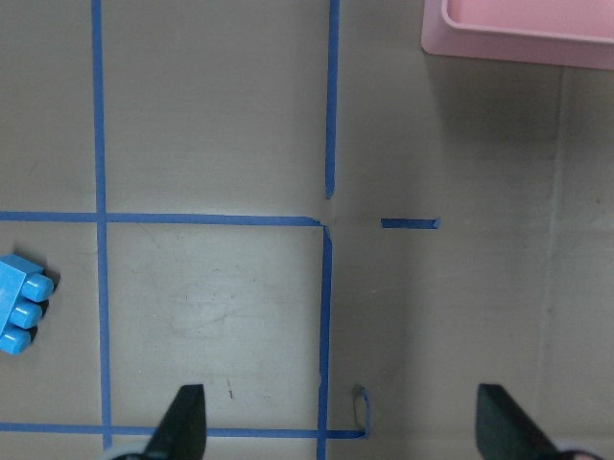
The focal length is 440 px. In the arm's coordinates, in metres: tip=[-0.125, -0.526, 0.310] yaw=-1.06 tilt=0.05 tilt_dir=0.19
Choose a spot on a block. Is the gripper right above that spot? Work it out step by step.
Block: pixel (24, 285)
Spot straight below the gripper: (318, 266)
Offset right in the image ≈ -0.301 m
Offset up in the image ≈ -0.009 m
Image right, in the arm's axes = (cos(yaw), sin(yaw)) = (cos(-1.06), sin(-1.06)) = (0.489, -0.872)
Image up, in the arm's axes = (-sin(yaw), cos(yaw)) = (0.872, 0.489)
Move = offset right × image right + offset up × image up = -0.301 × (0.489, -0.872) + (-0.009) × (0.872, 0.489) = (-0.155, 0.258) m
New position = tip + move = (-0.125, -0.526) + (-0.155, 0.258) = (-0.280, -0.268) m
Distance to move = √((-0.155)² + 0.258²) = 0.301 m
Lined up (within 0.02 m)? 0.301 ≥ 0.02, so no
